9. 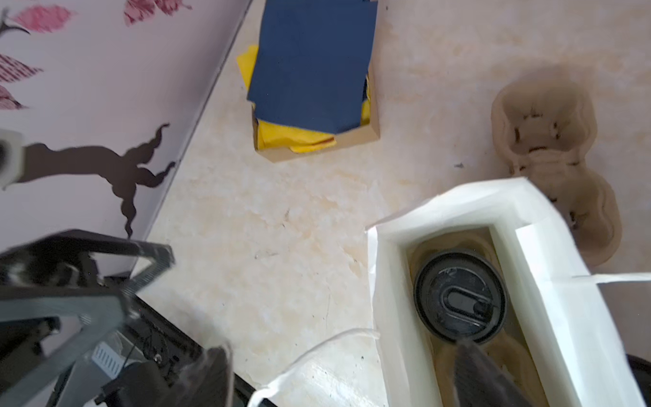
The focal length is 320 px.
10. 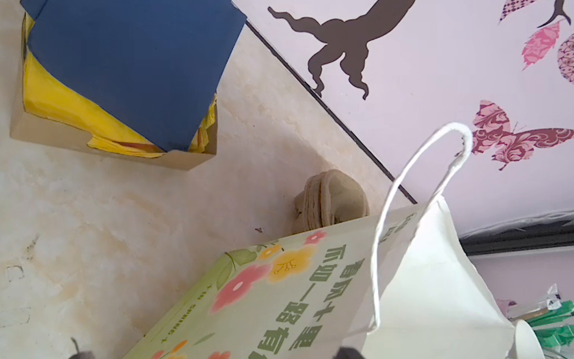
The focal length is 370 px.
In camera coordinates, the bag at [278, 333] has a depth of 250 mm.
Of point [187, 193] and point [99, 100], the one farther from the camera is point [187, 193].
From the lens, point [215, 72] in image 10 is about 439 mm away.
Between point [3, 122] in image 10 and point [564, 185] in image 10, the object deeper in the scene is point [564, 185] in image 10.
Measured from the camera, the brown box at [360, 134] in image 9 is 499 mm away.
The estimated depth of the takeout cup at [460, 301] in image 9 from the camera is 314 mm.
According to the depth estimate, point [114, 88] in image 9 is 606 mm from the camera.
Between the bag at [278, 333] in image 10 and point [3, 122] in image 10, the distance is 299 mm.
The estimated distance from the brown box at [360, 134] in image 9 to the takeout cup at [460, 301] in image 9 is 276 mm.
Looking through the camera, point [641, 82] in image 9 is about 392 mm away.
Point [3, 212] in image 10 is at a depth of 288 mm.
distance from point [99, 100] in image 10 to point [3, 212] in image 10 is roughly 132 mm
